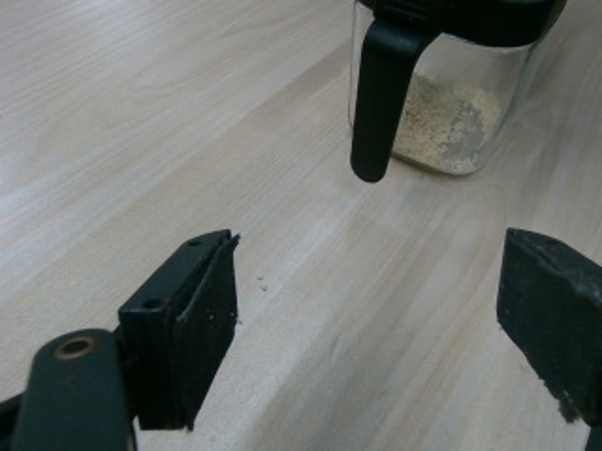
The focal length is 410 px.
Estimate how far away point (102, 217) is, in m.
0.17
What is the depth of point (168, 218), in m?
0.17
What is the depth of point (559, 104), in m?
0.23
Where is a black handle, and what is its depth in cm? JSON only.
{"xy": [396, 42], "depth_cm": 12.7}
